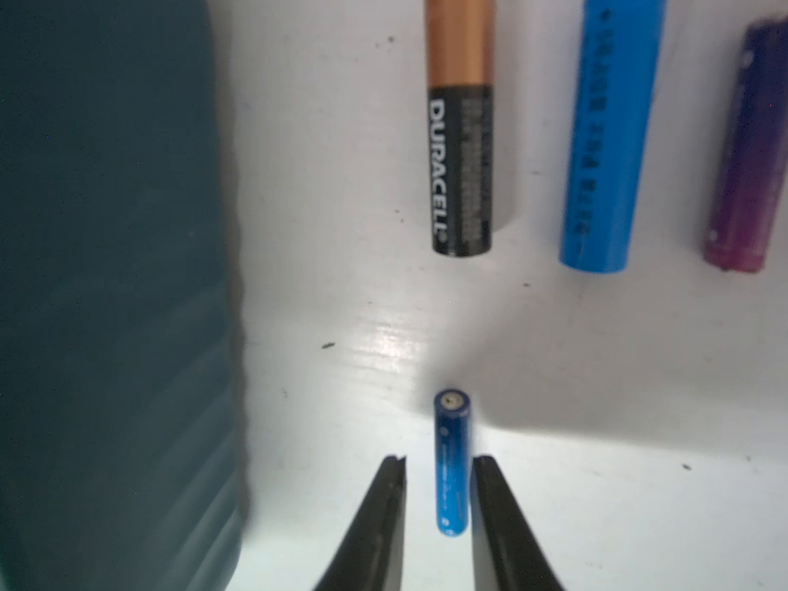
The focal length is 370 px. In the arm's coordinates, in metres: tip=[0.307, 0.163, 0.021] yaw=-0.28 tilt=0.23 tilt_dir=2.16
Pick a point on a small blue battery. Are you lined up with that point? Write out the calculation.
Small blue battery: at (451, 464)
Where the gripper would land: (430, 477)
Error right in the image ≈ 0.005 m
Error up in the image ≈ 0.005 m
Image right, in the arm's axes = (cos(yaw), sin(yaw)) = (cos(-0.28), sin(-0.28)) = (0.961, -0.276)
Image up, in the arm's axes = (-sin(yaw), cos(yaw)) = (0.276, 0.961)
Move = error right * image right + error up * image up = 0.005 * (0.961, -0.276) + 0.005 * (0.276, 0.961) = (0.006, 0.003) m
New position = tip + move = (0.307, 0.163) + (0.006, 0.003) = (0.313, 0.166) m
Distance to move = sqrt(0.006^2 + 0.003^2) = 0.007 m
Lined up (within 0.02 m)? 0.007 < 0.02, so yes
